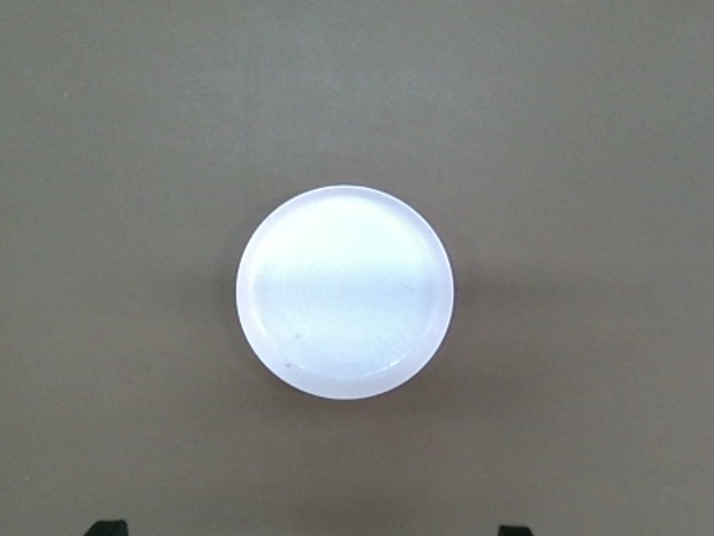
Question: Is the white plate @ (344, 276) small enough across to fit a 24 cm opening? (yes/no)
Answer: yes

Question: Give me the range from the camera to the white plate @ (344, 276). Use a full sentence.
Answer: By my estimate, the white plate @ (344, 276) is 53.6 cm from the camera.

